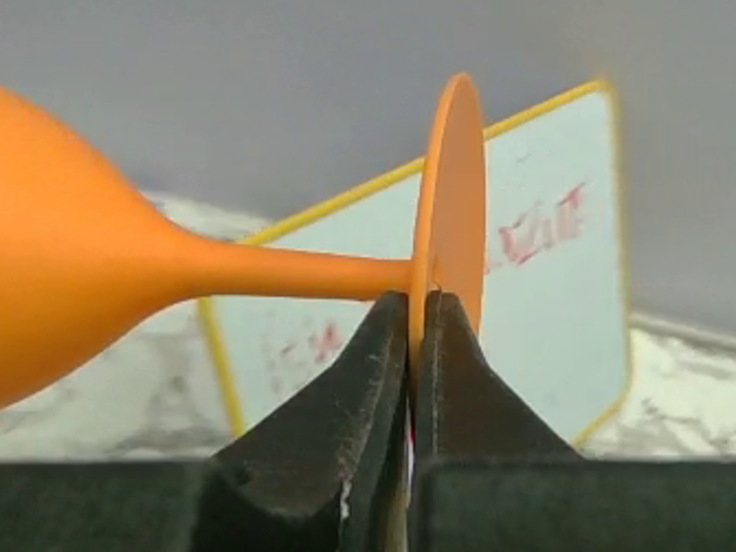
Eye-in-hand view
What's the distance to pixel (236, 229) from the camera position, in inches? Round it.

29 inches

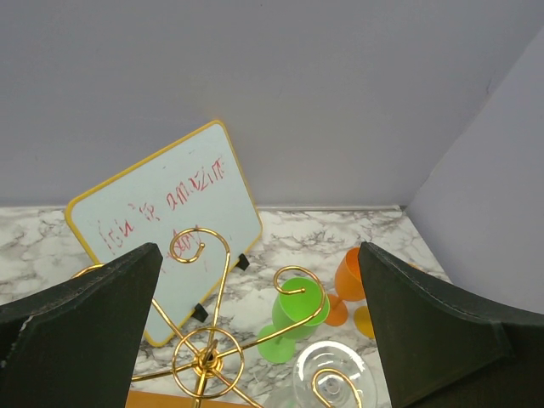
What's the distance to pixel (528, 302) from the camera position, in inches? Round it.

29 inches

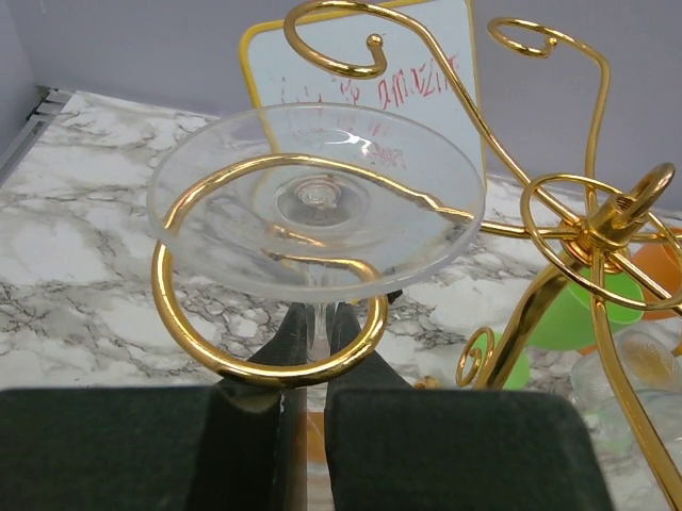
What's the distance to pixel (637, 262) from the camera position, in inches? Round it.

18 inches

